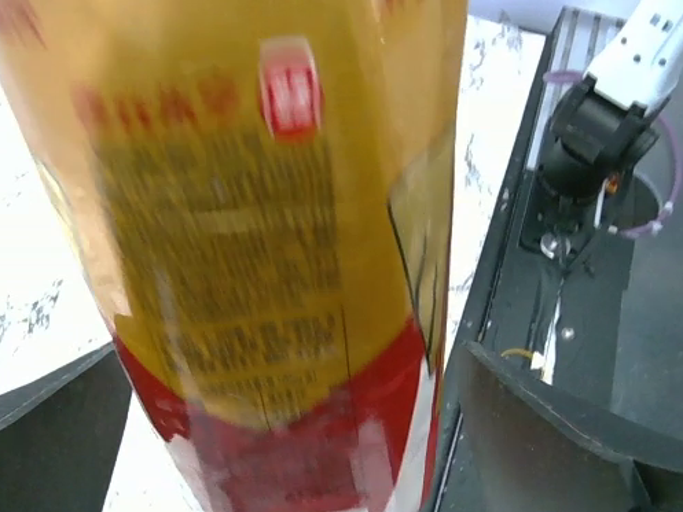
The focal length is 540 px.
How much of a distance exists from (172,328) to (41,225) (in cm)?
55.2

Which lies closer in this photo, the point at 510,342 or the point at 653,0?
the point at 653,0

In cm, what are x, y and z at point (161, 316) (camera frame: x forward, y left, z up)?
(7.9, 2.7, -0.9)

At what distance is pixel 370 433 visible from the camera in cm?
10.1

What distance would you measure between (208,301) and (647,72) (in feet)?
1.571

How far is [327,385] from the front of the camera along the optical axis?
9.1 centimetres

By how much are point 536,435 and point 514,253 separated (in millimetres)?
495

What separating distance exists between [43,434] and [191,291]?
4.8 cm

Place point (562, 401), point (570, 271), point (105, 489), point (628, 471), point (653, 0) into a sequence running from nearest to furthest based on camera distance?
point (628, 471), point (562, 401), point (105, 489), point (653, 0), point (570, 271)

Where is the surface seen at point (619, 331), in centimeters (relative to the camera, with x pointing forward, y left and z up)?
(52.6, -26.8, -7.3)

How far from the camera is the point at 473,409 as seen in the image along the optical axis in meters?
0.134

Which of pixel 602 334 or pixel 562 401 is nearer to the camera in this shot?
pixel 562 401

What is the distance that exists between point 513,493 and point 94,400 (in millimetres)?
93

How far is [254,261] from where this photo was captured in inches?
2.95

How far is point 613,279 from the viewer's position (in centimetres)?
55.6

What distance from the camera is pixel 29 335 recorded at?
19.20 inches

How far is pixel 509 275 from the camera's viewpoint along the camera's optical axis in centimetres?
55.5

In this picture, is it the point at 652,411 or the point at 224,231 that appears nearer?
the point at 224,231

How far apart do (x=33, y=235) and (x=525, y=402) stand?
1.866 ft

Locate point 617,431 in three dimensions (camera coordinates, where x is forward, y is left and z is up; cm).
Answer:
(8.6, -4.4, -2.8)

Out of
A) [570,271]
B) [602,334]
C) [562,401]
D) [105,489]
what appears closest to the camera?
[562,401]

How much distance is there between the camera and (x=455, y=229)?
579mm

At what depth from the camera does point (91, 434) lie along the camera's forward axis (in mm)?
117
